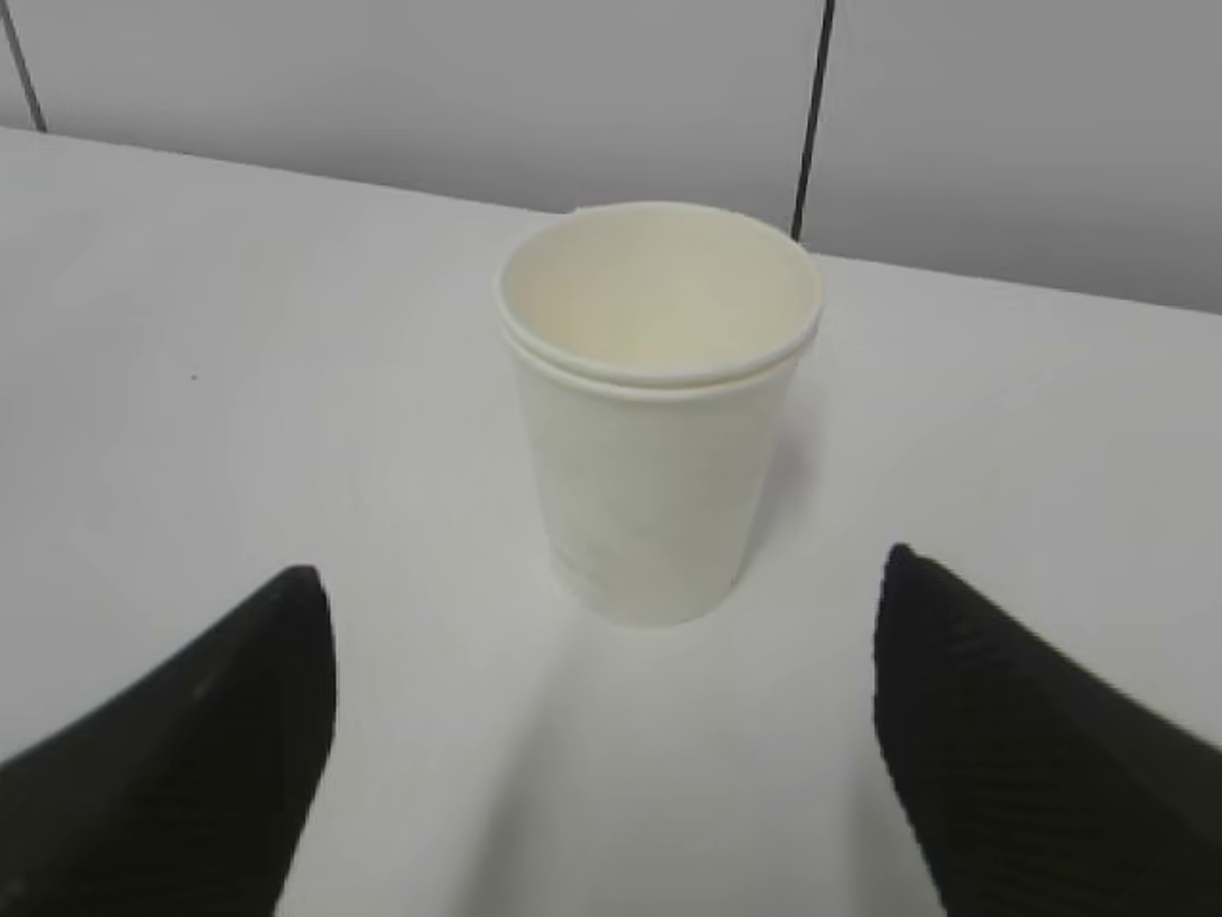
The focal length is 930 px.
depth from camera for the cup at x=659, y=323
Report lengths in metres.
Depth: 0.25 metres.
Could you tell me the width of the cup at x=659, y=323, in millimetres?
Maybe 62 millimetres.
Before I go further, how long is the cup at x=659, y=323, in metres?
Maybe 0.10 metres.
